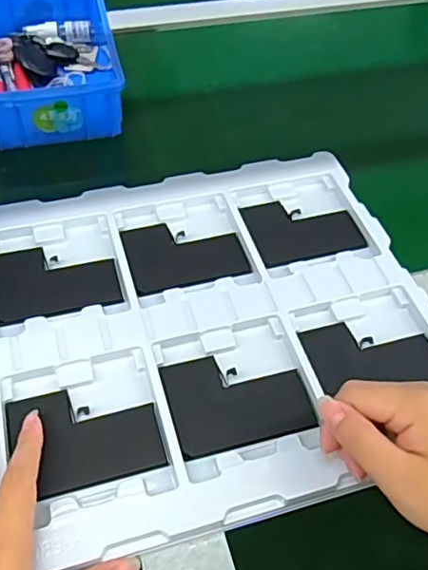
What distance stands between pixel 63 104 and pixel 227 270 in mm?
224

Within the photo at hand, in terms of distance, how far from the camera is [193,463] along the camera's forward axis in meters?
0.360

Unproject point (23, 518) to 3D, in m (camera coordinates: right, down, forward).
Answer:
(-0.101, 0.123, 0.310)

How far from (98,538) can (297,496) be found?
0.383 feet

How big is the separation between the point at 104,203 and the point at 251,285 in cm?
14.5

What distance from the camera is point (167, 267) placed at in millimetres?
455

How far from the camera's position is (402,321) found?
43.4 cm

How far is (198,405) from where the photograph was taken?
0.386 meters

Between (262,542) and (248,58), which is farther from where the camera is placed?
(248,58)

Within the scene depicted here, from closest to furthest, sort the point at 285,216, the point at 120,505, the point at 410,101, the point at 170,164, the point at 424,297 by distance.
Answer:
the point at 120,505
the point at 424,297
the point at 285,216
the point at 170,164
the point at 410,101

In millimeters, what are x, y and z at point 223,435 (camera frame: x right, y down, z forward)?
(6, 96, 375)

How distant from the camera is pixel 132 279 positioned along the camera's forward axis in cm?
43.9

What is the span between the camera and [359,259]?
0.462 meters

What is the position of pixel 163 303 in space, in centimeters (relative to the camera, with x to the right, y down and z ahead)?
(-3.7, 1.3, 42.5)

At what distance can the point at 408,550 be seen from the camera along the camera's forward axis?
35.1cm

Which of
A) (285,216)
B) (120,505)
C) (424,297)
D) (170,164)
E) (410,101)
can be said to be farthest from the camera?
(410,101)

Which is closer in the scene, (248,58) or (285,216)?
(285,216)

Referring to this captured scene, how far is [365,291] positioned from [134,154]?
0.264m

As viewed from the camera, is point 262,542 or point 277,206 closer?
point 262,542

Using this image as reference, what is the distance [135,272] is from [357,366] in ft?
0.580

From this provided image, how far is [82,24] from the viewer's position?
64.1 cm

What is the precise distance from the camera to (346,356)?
0.415 m

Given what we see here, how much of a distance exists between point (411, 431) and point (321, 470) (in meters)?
0.071
